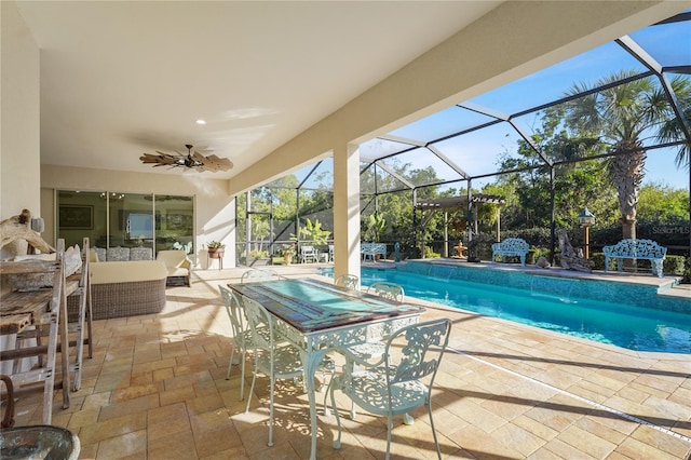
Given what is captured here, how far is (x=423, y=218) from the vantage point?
11602 mm

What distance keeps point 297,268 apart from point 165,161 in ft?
18.7

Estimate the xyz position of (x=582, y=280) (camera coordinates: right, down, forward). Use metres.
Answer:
(5.00, 1.06, 6.72)

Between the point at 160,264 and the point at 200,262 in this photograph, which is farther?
the point at 200,262

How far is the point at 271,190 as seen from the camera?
464 inches

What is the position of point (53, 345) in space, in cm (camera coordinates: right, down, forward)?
(-169, 66, 184)

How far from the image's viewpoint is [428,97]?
10.2ft

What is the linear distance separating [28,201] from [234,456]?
2647 millimetres

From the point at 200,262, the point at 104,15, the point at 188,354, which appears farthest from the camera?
the point at 200,262

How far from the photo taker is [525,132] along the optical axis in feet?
22.0

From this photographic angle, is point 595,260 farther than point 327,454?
Yes

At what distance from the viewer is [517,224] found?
10789 millimetres

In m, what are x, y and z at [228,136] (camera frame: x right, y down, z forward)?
(-2.16, -1.72, 5.88)

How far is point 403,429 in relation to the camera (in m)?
2.07

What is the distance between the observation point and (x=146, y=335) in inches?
157

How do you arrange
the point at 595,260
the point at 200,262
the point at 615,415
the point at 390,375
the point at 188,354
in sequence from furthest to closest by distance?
the point at 200,262
the point at 595,260
the point at 188,354
the point at 615,415
the point at 390,375

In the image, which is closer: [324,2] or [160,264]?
[324,2]

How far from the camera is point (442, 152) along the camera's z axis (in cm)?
834

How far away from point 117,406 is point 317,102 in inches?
150

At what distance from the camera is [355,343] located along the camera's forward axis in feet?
6.61

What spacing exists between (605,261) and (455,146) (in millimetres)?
4548

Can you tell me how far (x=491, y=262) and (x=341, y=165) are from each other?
284 inches

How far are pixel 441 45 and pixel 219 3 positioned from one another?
1.91 metres
